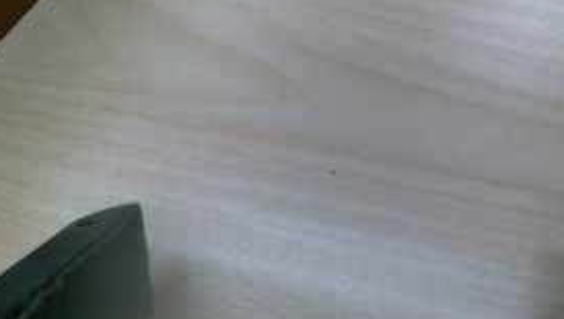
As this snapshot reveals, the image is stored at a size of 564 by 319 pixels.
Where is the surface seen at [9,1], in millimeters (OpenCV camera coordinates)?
(-80, -46, 144)

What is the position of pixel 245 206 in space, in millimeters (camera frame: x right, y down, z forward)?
(-8, 12, 110)

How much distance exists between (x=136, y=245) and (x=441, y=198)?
70 mm

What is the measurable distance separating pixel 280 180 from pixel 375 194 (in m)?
0.024

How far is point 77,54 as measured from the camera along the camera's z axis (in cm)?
13.9

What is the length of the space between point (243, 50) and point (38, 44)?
0.061 meters

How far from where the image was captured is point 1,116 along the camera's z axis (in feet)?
0.425

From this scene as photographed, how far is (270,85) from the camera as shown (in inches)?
5.05

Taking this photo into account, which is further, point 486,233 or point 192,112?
point 192,112

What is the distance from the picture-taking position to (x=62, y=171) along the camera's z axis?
0.119 m

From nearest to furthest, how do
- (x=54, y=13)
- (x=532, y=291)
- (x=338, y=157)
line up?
(x=532, y=291), (x=338, y=157), (x=54, y=13)

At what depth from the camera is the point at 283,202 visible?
0.109 metres

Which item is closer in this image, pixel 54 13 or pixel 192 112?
pixel 192 112

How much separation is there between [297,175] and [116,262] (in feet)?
0.166

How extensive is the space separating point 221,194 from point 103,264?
43 mm

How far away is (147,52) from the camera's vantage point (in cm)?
13.8

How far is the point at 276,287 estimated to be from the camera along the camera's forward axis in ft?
0.323

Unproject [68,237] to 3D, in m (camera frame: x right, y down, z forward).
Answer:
(-0.033, 0.012, 0.072)

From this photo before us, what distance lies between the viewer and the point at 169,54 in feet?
0.449

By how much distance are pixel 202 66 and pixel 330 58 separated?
3.7 cm

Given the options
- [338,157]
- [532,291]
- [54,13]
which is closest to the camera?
[532,291]

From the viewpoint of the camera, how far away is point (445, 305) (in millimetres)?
93

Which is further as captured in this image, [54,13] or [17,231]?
[54,13]
